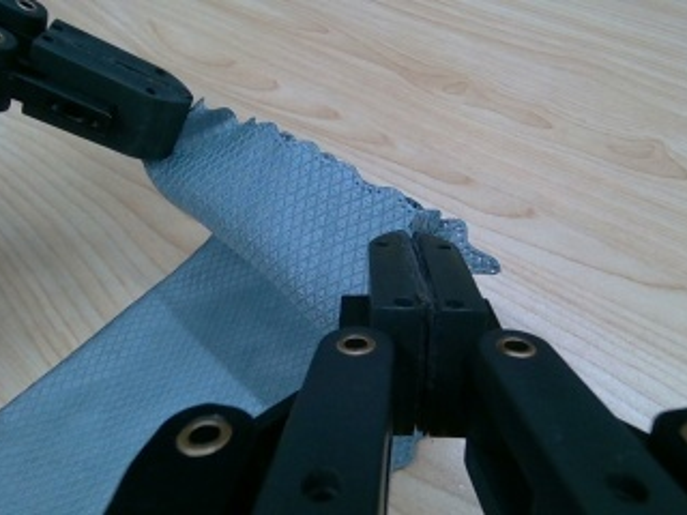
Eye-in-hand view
- distance the point at [338, 63] and the cloth at [271, 226]
(in centimeters)
- ~20.3 cm
- Of the two, the cloth at [271, 226] and the point at [565, 215], which is closest to the camera?
- The cloth at [271, 226]
- How distant is the point at [565, 215] from the point at [351, 213] (centimeters)?
- ~12.9 cm
- Could you estimate how far the point at [434, 374] is from the camera (centimeters)?
- ~7.8 cm
- how far between the point at [355, 162] and the point at [370, 78]
(in centimeters)
- ~7.1 cm
- Give the 3D distance separating the point at [217, 41] and the point at [434, 374]. (in centimeters)
- ~30.8 cm
